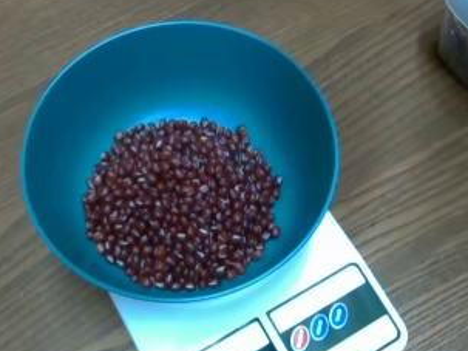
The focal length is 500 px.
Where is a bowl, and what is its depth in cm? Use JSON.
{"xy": [192, 70], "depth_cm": 32.0}
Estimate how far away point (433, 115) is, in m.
0.39
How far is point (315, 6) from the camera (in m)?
0.43
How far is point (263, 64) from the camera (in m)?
0.30
